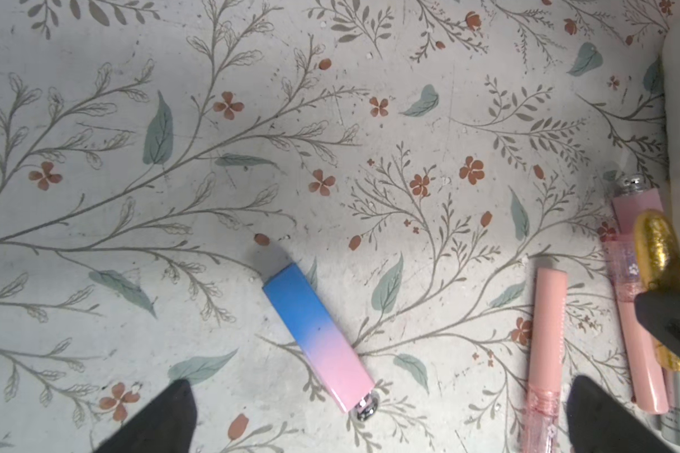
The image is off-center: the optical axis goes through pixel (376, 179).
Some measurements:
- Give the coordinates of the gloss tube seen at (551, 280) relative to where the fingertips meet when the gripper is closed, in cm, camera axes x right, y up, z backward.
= (10.2, -0.2, -12.5)
